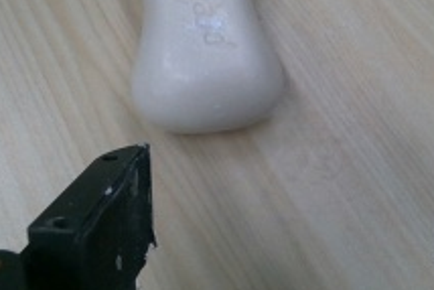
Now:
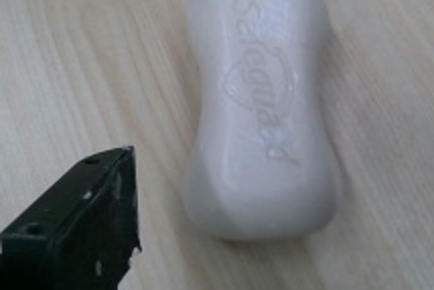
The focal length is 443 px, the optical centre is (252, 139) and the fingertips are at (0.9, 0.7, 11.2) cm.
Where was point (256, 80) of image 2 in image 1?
out of view
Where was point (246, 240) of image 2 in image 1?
[193, 129]
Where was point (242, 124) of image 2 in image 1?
[180, 16]
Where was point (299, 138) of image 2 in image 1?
[234, 24]
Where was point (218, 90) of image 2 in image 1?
out of view
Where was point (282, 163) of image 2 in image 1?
[220, 45]
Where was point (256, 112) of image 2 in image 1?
[192, 5]
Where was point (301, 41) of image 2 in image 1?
out of view
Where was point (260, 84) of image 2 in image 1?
out of view
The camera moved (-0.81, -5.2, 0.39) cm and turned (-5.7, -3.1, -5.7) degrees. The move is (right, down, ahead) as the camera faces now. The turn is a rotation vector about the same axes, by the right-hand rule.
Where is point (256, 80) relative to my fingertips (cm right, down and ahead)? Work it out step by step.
In image 1: out of view, so can't triangulate
Depth by eye ≈ 14.2 cm
Right of the camera = (x - centre x) * depth / focal length = (256 - 252) * 14.2 / 443 = 0.1 cm
Down from the camera = (y - centre y) * depth / focal length = (80 - 139) * 14.2 / 443 = -1.9 cm
Offset = (right, down, depth) - fingertips = (0.1, -1.9, 14.2) - (0.9, 0.7, 11.2) = (-0.8, -2.6, 3.0) cm
Between the fingers? no
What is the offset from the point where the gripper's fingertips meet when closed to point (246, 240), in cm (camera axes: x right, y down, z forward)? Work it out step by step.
In image 1: (193, 129)
Lens distortion: small
Corrected for the turn = (193, 129) rotated by (5.7, 3.1, 5.7) degrees = (220, 80)
Shift in y = 80 - 240 = -160 px
Pixels from centre = 80 - 139 = -59 px
Depth = (focal length * move down - pixels from centre * move ahead) / shift = (443 * (-5.2) - (-59) * 0.39) / (-160) = (-2303.6 - (-23.01)) / (-160) = -2280.59 / (-160) = 14.3 cm
Right of the camera = (x - centre x) * depth / focal length = (246 - 252) * 14.3 / 443 = -0.2 cm
Down from the camera = (y - centre y) * depth / focal length = (240 - 139) * 14.3 / 443 = 3.3 cm
Offset = (right, down, depth) - fingertips = (-0.2, 3.3, 14.3) - (0.9, 0.7, 11.2) = (-1.1, 2.6, 3.1) cm
Between the fingers? no
